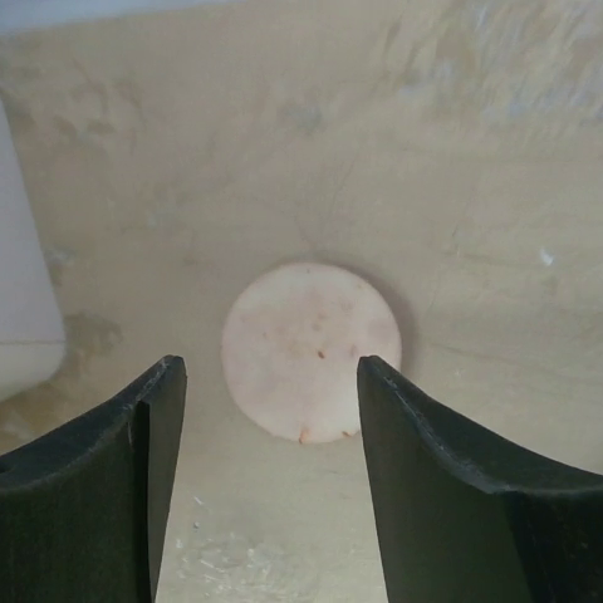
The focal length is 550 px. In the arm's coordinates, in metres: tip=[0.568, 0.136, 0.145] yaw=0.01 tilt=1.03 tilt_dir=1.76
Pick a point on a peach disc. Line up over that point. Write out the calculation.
Peach disc: at (312, 348)
Going straight down, the gripper lands at: (342, 367)
Error right in the image ≈ -0.015 m
Error up in the image ≈ 0.009 m
Image right, in the arm's axes = (cos(yaw), sin(yaw)) = (cos(0.01), sin(0.01)) = (1.000, 0.010)
Image up, in the arm's axes = (-sin(yaw), cos(yaw)) = (-0.010, 1.000)
Move = error right × image right + error up × image up = -0.015 × (1.000, 0.010) + 0.009 × (-0.010, 1.000) = (-0.015, 0.009) m
Target = tip + move = (0.568, 0.136) + (-0.015, 0.009) = (0.553, 0.145) m
Distance to move = √((-0.015)² + 0.009²) = 0.017 m
Lined up before moving (within 0.02 m)? 0.017 < 0.02, so yes
